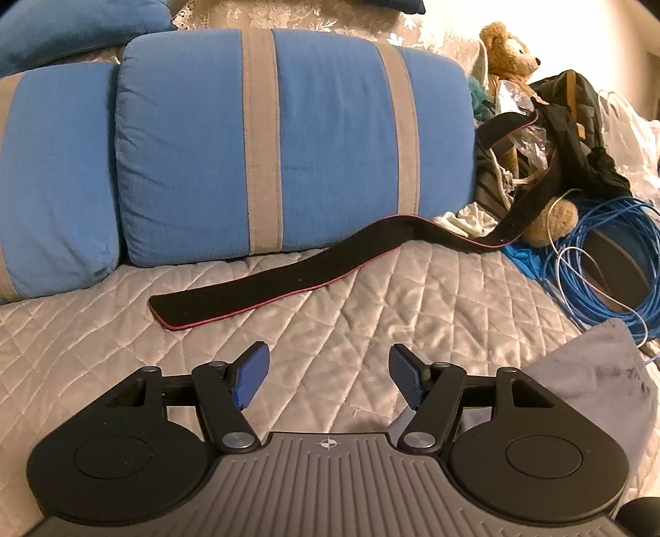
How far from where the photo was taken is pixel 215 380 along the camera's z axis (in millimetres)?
85

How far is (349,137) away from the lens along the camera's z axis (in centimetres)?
36.8

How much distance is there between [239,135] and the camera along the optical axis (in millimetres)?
317

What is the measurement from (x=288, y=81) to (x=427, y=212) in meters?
0.279

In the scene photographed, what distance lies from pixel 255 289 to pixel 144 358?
14.1 centimetres

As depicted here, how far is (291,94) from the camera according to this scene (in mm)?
325

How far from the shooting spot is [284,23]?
371 millimetres

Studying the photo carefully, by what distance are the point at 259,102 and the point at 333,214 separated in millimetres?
172

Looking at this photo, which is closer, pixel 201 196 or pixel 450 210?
pixel 201 196

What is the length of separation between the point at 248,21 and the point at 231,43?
0.431ft

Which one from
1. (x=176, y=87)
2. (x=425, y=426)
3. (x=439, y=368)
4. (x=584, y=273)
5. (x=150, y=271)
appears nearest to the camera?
(x=425, y=426)

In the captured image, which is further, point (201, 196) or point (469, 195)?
point (469, 195)

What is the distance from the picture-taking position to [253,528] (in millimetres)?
35

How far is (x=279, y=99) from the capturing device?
1.055 ft

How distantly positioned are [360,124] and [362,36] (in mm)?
237

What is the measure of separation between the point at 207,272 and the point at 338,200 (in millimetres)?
188

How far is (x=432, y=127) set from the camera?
413 mm

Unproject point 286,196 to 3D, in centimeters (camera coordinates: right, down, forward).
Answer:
(-5.0, -9.6, 36.3)

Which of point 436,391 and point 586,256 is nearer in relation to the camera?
point 436,391

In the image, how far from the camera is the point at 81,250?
0.274 m

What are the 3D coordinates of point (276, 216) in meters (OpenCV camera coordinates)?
(-0.063, -0.073, 0.367)

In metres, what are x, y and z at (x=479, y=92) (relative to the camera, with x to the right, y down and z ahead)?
(0.294, -0.354, 0.461)

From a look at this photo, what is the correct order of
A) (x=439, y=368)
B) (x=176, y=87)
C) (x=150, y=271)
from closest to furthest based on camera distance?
(x=439, y=368) → (x=176, y=87) → (x=150, y=271)
